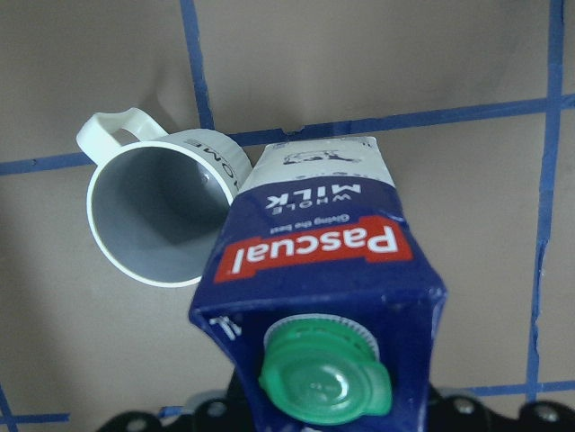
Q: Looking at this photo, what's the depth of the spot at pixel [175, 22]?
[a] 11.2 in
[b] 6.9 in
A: [a] 11.2 in
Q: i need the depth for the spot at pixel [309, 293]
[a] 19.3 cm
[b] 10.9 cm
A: [b] 10.9 cm
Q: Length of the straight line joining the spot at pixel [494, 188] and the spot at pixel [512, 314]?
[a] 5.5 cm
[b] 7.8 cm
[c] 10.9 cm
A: [c] 10.9 cm
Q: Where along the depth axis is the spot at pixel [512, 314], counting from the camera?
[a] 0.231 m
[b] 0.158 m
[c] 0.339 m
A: [c] 0.339 m
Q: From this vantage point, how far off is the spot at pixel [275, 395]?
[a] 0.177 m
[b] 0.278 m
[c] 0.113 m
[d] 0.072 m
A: [c] 0.113 m
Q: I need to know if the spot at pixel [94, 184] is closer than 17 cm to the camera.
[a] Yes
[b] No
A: [b] No
